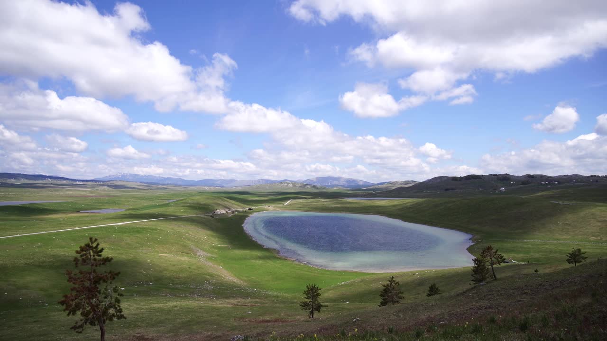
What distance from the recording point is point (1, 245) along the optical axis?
60.8 m

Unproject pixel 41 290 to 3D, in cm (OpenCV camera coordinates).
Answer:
(-3920, 1792, 4344)

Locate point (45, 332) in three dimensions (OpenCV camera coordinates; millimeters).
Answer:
(-24180, 15210, 27188)

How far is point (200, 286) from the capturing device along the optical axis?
54.3 metres

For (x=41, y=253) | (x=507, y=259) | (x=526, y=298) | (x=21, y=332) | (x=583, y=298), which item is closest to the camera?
(x=583, y=298)

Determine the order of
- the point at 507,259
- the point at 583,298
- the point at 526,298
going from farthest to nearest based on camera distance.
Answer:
the point at 507,259 → the point at 526,298 → the point at 583,298

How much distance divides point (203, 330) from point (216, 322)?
323 cm

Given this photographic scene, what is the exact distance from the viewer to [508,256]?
7606 cm

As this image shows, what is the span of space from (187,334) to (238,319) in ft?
21.4

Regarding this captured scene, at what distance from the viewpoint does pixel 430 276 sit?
2207 inches

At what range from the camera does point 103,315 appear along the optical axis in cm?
2081

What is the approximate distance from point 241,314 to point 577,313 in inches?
1234

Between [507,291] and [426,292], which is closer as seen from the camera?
[507,291]

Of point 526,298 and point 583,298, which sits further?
point 526,298

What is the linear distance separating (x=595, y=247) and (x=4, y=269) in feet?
417

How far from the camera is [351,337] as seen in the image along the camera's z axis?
17.1m

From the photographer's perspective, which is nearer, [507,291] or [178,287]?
[507,291]

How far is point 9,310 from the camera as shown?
35.8 meters

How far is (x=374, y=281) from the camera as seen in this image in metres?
59.7

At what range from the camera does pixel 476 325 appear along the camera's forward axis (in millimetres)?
15781

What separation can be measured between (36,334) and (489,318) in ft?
121

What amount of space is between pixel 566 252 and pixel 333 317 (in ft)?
253

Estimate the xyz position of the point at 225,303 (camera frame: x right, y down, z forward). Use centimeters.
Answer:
(-1161, 1987, 4322)
